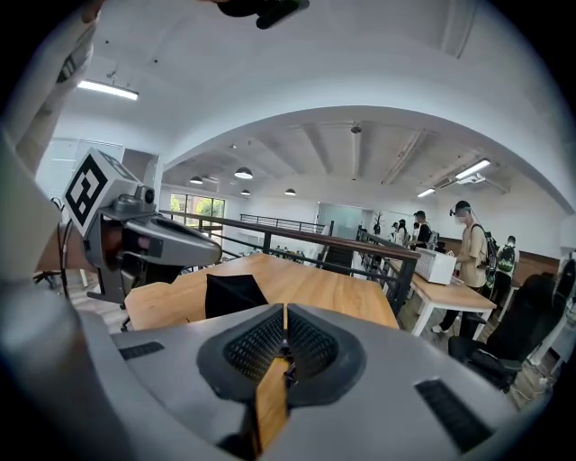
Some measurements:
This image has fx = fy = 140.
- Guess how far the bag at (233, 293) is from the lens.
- Around 0.52 metres.
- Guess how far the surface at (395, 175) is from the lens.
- Around 3.92 metres.
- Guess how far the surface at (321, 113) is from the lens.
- Around 1.00 metres.
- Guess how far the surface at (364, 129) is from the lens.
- Around 2.59 metres.
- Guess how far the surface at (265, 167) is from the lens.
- Around 5.81 metres.
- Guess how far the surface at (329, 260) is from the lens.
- Around 5.90 metres.
